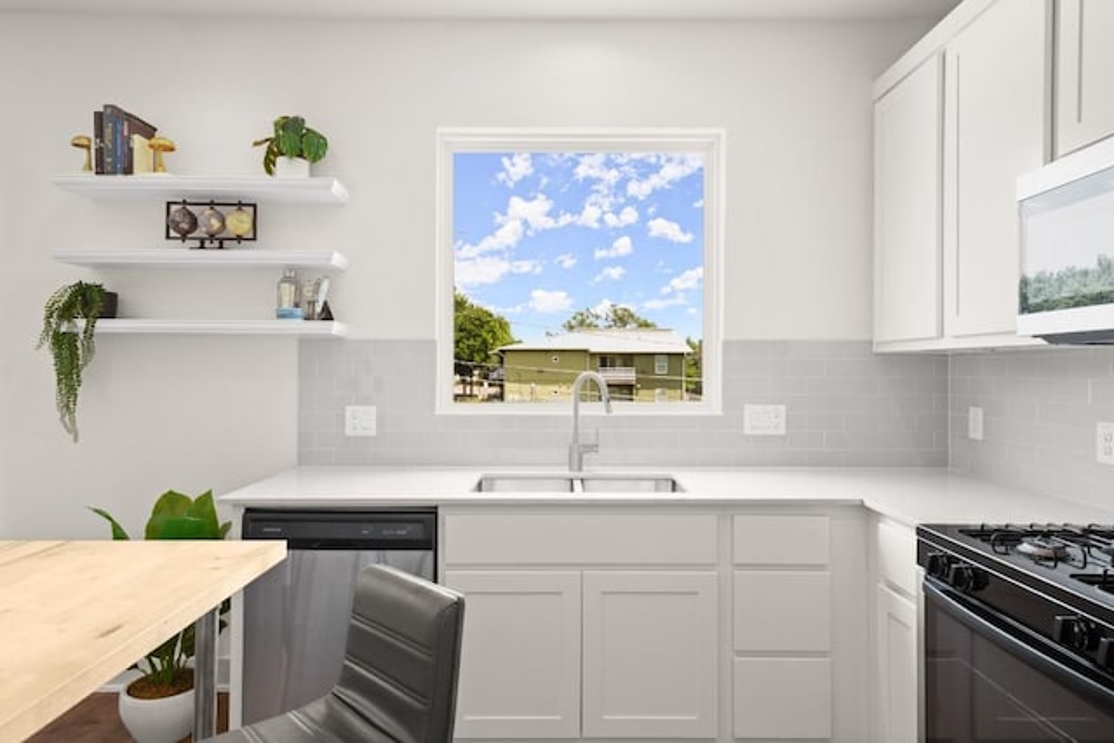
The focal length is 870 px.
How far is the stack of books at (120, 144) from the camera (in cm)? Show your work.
Opposite edges: (114, 104), (114, 175)
Physical size ≈ 24.5 cm
Size in the image = 175 − 104 = 71 px
Distance from the camera = focal length × physical size ÷ size in the image = 870 × 24.5 ÷ 71 = 300.2 cm
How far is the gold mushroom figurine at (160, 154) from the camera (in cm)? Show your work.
Opposite edges: (162, 136), (162, 173)
Physical size ≈ 13.0 cm
Size in the image = 173 − 136 = 37 px
Distance from the camera = focal length × physical size ÷ size in the image = 870 × 13.0 ÷ 37 = 305.7 cm
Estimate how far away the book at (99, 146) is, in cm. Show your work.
Opposite edges: (98, 110), (98, 174)
Physical size ≈ 22.3 cm
Size in the image = 174 − 110 = 64 px
Distance from the camera = focal length × physical size ÷ size in the image = 870 × 22.3 ÷ 64 = 303.1 cm
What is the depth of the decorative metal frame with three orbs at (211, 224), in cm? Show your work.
Opposite edges: (165, 223), (257, 225)
Physical size ≈ 33.5 cm
Size in the image = √((257 − 165)² + (225 − 223)²) = 92 px
Distance from the camera = focal length × physical size ÷ size in the image = 870 × 33.5 ÷ 92 = 316.8 cm
